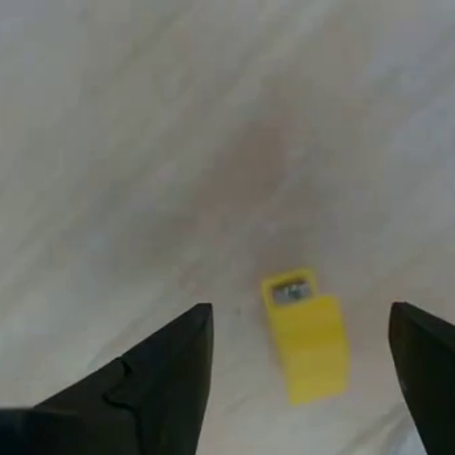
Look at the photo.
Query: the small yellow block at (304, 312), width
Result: approximately 2.2 cm
